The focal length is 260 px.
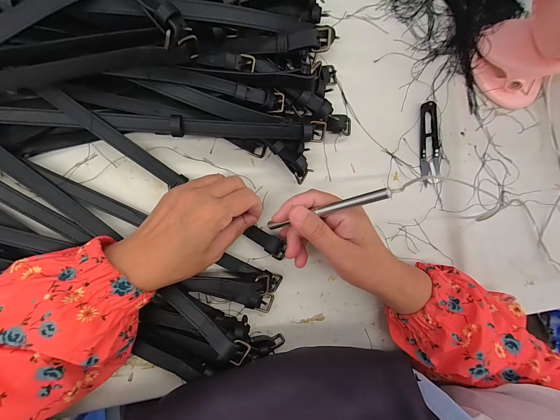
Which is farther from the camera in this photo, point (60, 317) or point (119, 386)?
point (119, 386)

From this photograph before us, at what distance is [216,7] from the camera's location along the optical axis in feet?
0.753

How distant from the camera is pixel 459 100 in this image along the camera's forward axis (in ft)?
1.054

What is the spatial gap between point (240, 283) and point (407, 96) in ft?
0.982

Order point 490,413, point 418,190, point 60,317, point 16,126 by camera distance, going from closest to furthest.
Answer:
1. point 60,317
2. point 490,413
3. point 16,126
4. point 418,190

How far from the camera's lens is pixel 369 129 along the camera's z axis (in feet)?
1.047

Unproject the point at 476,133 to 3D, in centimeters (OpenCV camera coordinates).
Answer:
(24.9, -9.7, 32.9)

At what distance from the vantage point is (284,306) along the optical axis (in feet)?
0.975

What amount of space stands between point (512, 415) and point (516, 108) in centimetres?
35.0

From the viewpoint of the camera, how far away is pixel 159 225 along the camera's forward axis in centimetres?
22.6

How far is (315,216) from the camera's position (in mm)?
233

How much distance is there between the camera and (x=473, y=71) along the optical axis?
32.7 centimetres

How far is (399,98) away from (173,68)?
26.2cm

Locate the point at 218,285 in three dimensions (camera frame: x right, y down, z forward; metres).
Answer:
(-0.063, 0.076, 0.264)

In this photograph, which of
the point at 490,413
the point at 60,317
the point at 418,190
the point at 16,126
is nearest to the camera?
the point at 60,317

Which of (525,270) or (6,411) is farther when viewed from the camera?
(525,270)

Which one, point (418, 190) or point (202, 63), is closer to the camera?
point (202, 63)

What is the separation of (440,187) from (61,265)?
0.400m

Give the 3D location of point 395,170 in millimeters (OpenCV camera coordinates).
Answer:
(144, -48, 322)

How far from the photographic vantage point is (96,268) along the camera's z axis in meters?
0.202

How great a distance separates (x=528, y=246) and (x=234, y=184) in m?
0.393

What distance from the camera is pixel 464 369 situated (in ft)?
0.796

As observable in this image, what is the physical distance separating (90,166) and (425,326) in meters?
0.375
